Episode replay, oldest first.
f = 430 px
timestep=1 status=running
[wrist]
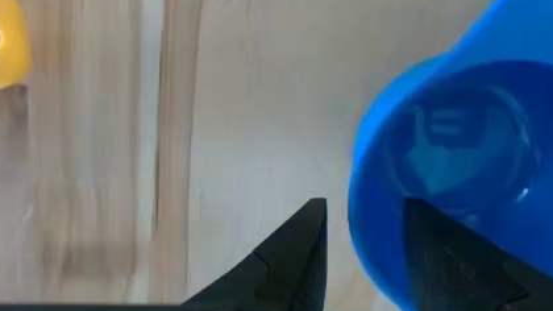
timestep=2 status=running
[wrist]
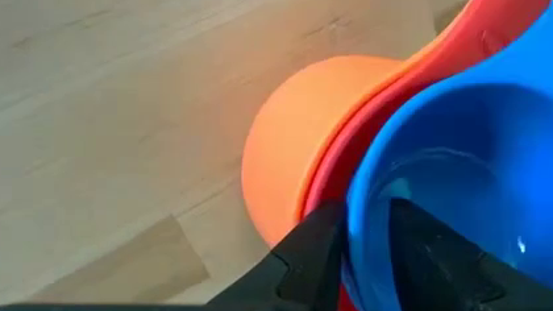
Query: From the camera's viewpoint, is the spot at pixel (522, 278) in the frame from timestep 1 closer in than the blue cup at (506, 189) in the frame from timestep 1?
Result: yes
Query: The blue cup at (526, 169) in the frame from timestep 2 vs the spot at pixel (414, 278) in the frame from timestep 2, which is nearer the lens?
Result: Going with the spot at pixel (414, 278) in the frame from timestep 2.
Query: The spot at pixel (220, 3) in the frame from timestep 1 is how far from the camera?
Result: Depth: 0.139 m.
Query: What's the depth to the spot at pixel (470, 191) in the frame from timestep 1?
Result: Looks like 0.141 m.
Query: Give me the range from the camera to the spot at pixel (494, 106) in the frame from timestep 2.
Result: Looks like 0.111 m.
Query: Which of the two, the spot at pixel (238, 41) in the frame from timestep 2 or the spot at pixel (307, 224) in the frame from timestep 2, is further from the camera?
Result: Farther: the spot at pixel (238, 41) in the frame from timestep 2
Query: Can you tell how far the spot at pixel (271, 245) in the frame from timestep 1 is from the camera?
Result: Roughly 0.078 m from the viewpoint.
